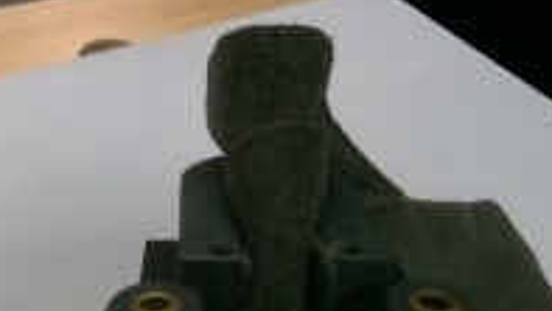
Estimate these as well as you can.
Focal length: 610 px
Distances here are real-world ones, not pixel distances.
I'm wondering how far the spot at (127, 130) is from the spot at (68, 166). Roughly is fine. 4 cm.
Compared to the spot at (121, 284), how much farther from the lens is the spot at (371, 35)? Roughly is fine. 22 cm.
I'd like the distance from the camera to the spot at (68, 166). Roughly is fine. 29 cm.
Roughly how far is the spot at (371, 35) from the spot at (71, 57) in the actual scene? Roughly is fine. 22 cm.
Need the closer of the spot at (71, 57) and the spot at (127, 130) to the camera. The spot at (127, 130).
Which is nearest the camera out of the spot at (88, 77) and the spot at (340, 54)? The spot at (88, 77).
